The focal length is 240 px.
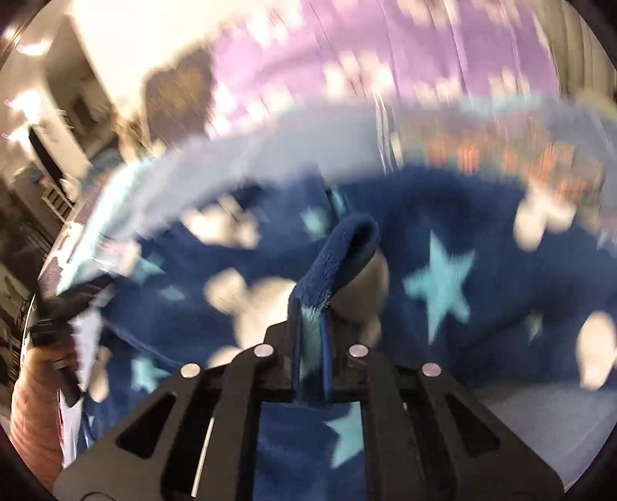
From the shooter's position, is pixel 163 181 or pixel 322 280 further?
pixel 163 181

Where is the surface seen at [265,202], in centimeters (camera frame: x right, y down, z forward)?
(-5.4, -5.2, 28.9)

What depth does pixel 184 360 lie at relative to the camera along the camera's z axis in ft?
0.562

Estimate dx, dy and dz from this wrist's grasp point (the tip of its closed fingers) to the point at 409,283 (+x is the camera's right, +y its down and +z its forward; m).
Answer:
(0.070, -0.009, 0.027)

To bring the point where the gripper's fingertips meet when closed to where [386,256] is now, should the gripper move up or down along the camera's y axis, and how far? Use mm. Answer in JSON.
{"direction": "up", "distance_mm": 27}

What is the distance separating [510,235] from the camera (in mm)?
132

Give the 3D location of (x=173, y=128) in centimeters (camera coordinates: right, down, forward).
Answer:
(-64.5, -55.3, 89.9)

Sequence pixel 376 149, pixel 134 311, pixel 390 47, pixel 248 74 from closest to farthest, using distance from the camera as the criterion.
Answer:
pixel 134 311, pixel 376 149, pixel 390 47, pixel 248 74

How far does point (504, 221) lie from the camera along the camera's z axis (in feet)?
0.442

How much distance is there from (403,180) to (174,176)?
616mm

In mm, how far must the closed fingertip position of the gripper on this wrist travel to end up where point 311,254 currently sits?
83

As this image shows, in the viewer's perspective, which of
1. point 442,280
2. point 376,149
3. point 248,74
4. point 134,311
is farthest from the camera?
point 248,74

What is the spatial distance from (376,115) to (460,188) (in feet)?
1.185

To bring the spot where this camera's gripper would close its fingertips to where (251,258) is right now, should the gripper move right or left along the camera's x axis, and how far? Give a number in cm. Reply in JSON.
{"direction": "left", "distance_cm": 5.8}

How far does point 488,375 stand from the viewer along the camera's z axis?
11.2cm

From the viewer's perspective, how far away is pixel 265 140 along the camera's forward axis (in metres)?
0.529

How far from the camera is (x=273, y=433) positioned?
12.7cm

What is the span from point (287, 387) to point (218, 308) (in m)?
0.159

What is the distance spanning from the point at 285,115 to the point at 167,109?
756mm

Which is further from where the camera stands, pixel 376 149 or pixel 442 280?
pixel 376 149

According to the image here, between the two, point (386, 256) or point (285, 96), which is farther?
point (285, 96)

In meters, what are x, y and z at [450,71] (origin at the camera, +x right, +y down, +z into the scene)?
(0.472, -0.575, 0.523)

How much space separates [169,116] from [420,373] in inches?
50.13

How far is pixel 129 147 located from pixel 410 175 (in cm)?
138.8

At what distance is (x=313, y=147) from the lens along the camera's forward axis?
0.439 metres

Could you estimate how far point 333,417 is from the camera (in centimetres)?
12.3

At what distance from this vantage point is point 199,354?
0.573ft
